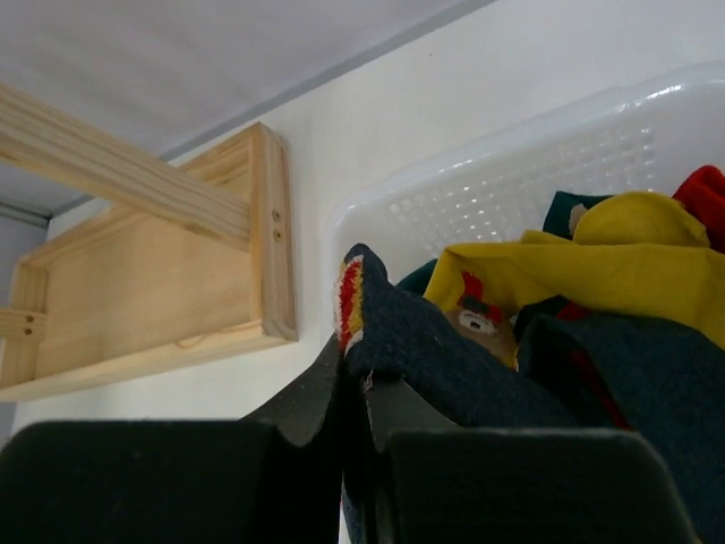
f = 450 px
[request] how far away is the yellow sock at (x=589, y=272) from the camera in this shot
[reply] around 0.236 metres
[request] how far away is the dark navy sock at (x=431, y=340) from the camera in this shot
[reply] around 0.126 metres
[request] how far away is pixel (x=240, y=289) from the camera in this shot
[reply] around 0.503 metres
[request] how far away is pixel (x=700, y=366) from the camera in this shot
[reply] around 0.204 metres
[request] how far away is pixel (x=201, y=196) from the camera in this shot
[reply] around 0.406 metres
[request] how far away is pixel (x=560, y=79) from the camera in this shot
[reply] around 0.366 metres
